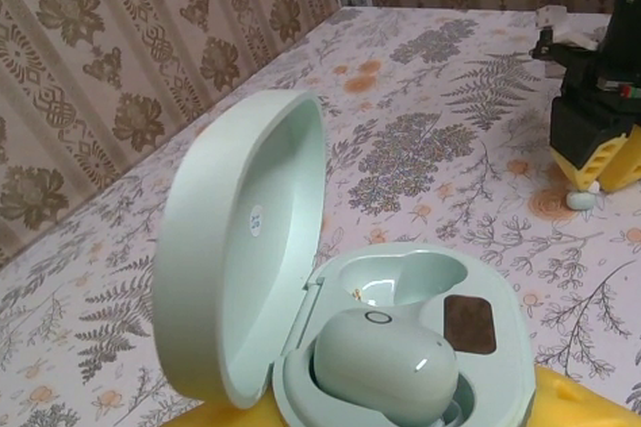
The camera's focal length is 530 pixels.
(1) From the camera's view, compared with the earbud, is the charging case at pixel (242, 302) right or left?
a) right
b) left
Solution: b)
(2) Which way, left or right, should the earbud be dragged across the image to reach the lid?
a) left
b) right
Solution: a)
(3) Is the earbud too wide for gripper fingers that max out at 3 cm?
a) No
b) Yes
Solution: a)
